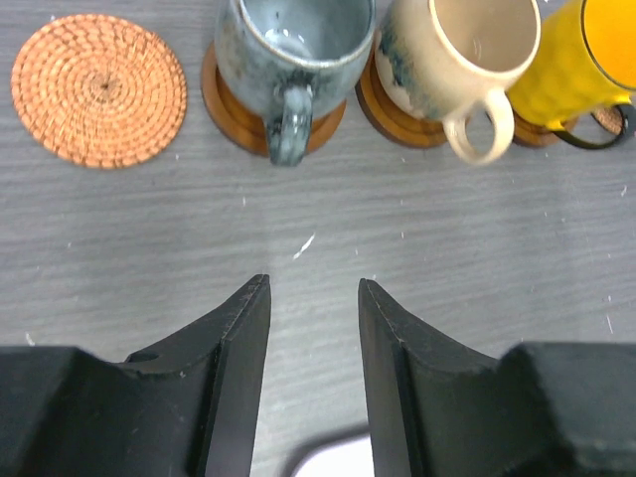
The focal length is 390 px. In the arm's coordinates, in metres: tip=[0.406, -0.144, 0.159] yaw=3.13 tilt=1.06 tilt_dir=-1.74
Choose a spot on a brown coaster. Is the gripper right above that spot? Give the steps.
Brown coaster: pixel (243, 128)
Where the gripper would land: (258, 291)
Offset right in the image ≈ -0.018 m
Offset up in the image ≈ 0.115 m
Image right, in the arm's axes = (cos(yaw), sin(yaw)) = (cos(3.13), sin(3.13)) = (-1.000, 0.012)
Image up, in the arm's axes = (-sin(yaw), cos(yaw)) = (-0.012, -1.000)
Move = offset right * image right + offset up * image up = -0.018 * (-1.000, 0.012) + 0.115 * (-0.012, -1.000) = (0.017, -0.115) m
New position = tip + move = (0.406, -0.144) + (0.017, -0.115) = (0.423, -0.259) m
Distance to move = sqrt(0.017^2 + (-0.115)^2) = 0.116 m
Lined up (within 0.02 m)? 0.116 >= 0.02, so no
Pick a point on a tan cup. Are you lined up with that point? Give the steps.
Tan cup: pixel (449, 55)
Where the gripper would land: (258, 291)
Offset right in the image ≈ 0.094 m
Offset up in the image ≈ 0.141 m
Image right, in the arm's axes = (cos(yaw), sin(yaw)) = (cos(3.13), sin(3.13)) = (-1.000, 0.012)
Image up, in the arm's axes = (-sin(yaw), cos(yaw)) = (-0.012, -1.000)
Move = offset right * image right + offset up * image up = 0.094 * (-1.000, 0.012) + 0.141 * (-0.012, -1.000) = (-0.096, -0.140) m
New position = tip + move = (0.406, -0.144) + (-0.096, -0.140) = (0.310, -0.284) m
Distance to move = sqrt((-0.096)^2 + (-0.140)^2) = 0.170 m
Lined up (within 0.02 m)? 0.170 >= 0.02, so no
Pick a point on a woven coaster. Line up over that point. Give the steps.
Woven coaster: pixel (97, 83)
Where the gripper would land: (258, 291)
Offset right in the image ≈ -0.116 m
Offset up in the image ≈ 0.136 m
Image right, in the arm's axes = (cos(yaw), sin(yaw)) = (cos(3.13), sin(3.13)) = (-1.000, 0.012)
Image up, in the arm's axes = (-sin(yaw), cos(yaw)) = (-0.012, -1.000)
Move = offset right * image right + offset up * image up = -0.116 * (-1.000, 0.012) + 0.136 * (-0.012, -1.000) = (0.114, -0.137) m
New position = tip + move = (0.406, -0.144) + (0.114, -0.137) = (0.520, -0.281) m
Distance to move = sqrt(0.114^2 + (-0.137)^2) = 0.178 m
Lined up before moving (within 0.02 m)? 0.178 >= 0.02, so no
